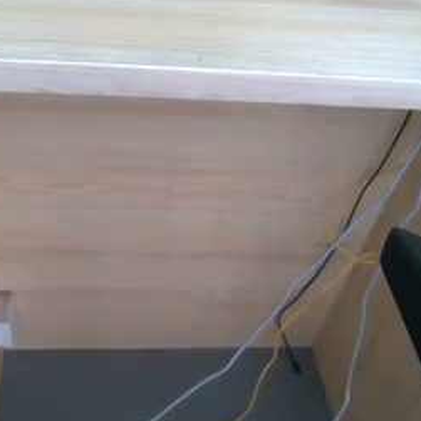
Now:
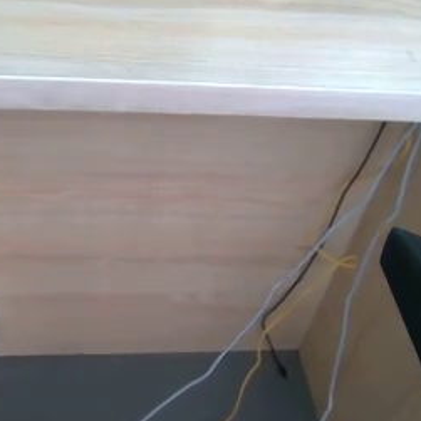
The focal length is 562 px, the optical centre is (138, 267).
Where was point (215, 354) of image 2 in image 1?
[233, 350]
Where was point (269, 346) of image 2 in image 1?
[284, 343]
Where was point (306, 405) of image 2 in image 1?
[320, 401]
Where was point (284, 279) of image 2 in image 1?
[301, 275]
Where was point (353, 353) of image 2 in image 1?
[369, 349]
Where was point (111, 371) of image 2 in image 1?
[128, 365]
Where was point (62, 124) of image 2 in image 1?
[90, 119]
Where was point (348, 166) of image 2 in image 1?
[368, 164]
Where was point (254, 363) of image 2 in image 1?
[269, 359]
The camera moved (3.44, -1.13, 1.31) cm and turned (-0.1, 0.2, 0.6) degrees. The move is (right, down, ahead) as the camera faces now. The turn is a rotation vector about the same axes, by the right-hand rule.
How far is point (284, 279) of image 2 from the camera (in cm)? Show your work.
In image 1: (301, 275)
Lens distortion: small
Without the rotation = (301, 275) rotated by (0.1, -0.2, -0.6) degrees = (299, 272)
Disparity in x = 299 - 284 = 15 px
Pixels from centre = 299 - 138 = 161 px
Depth = (focal length × move right - pixels from centre × move ahead) / disparity = (562 × 3.44 - 161 × 1.31) / 15 = (1933.28 - 210.91) / 15 = 1722.37 / 15 = 114.8 cm
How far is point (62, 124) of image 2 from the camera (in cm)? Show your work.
In image 1: (90, 119)
Lens distortion: small
Without the rotation = (90, 119) rotated by (0.1, -0.2, -0.6) degrees = (86, 118)
Disparity in x = 86 - 62 = 24 px
Pixels from centre = 86 - 138 = -52 px
Depth = (focal length × move right - pixels from centre × move ahead) / disparity = (562 × 3.44 - (-52) × 1.31) / 24 = (1933.28 - (-68.12)) / 24 = 2001.4 / 24 = 83.4 cm
